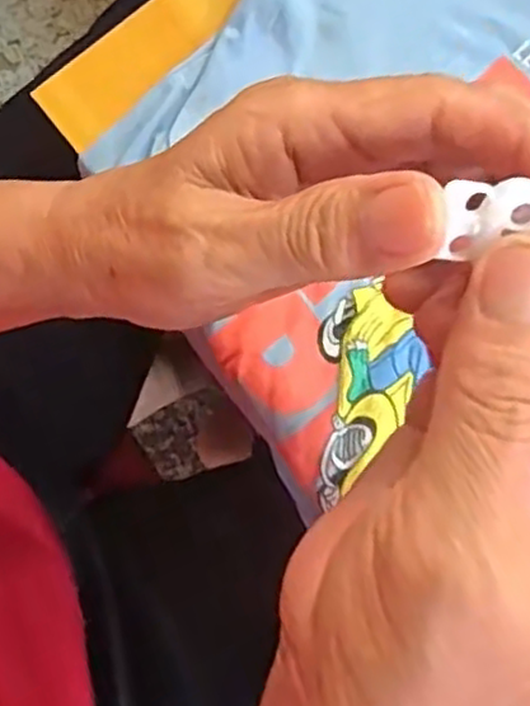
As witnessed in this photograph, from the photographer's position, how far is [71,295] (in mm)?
227

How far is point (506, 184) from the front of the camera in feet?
0.535

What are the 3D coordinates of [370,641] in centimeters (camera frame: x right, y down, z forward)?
(2.0, 5.5, 17.5)

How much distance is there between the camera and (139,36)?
0.310 metres

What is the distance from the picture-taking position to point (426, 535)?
0.165 meters

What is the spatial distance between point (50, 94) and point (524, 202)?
0.219 m

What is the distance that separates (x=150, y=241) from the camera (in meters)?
0.196

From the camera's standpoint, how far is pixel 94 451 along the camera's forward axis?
0.502 meters

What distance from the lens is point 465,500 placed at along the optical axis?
163mm

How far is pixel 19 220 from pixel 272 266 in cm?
9.4

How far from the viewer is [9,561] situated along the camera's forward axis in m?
0.369

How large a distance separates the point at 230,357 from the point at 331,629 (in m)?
0.143

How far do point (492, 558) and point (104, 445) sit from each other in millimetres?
369

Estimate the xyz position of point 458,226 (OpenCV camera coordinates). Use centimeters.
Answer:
(4.0, -2.8, 16.6)

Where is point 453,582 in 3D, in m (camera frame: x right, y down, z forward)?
(0.034, 0.040, 0.162)

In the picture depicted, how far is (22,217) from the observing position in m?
0.233
